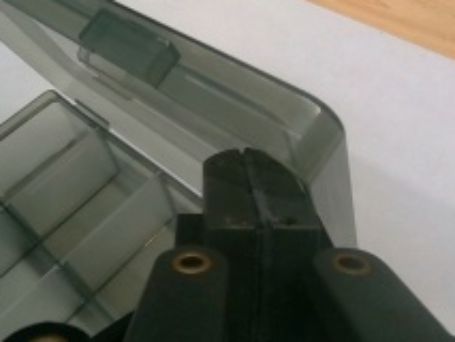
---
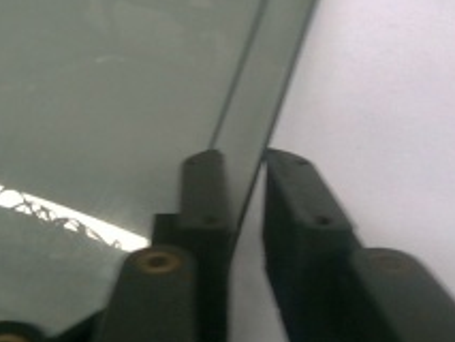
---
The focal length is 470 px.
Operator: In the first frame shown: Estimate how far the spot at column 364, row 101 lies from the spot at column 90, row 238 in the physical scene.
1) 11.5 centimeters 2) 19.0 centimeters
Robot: 2)
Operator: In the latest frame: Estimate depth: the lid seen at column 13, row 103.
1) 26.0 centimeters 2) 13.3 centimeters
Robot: 2)
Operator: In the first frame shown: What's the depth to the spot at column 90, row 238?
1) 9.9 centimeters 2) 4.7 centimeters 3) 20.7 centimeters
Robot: 3)
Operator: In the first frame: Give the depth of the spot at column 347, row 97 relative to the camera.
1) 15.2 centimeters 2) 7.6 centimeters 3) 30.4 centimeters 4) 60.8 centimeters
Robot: 3)
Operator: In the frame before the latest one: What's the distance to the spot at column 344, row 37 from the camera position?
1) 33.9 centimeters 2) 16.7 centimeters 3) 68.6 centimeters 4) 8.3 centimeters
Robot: 1)
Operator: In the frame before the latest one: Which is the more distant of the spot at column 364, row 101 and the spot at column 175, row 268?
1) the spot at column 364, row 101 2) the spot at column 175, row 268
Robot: 1)
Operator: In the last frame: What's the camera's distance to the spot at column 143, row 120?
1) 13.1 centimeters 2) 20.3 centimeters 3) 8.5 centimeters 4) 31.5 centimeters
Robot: 1)
